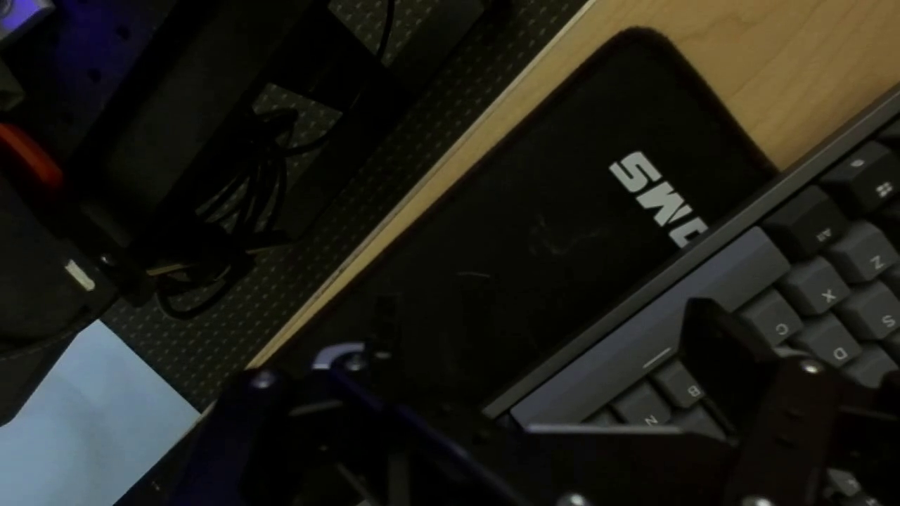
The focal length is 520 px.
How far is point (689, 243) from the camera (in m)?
0.21
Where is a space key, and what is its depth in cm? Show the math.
Location: (636, 336)
Endpoints: (634, 317), (666, 359)
Apparent span = √((666 - 634)² + (359 - 317)²) = 53 px
Actual span ≈ 2.0 cm
Depth = focal length · actual span / apparent span = 520 · 2.0 / 53 = 19.6 cm
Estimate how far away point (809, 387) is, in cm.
10.9
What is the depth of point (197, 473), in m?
0.08
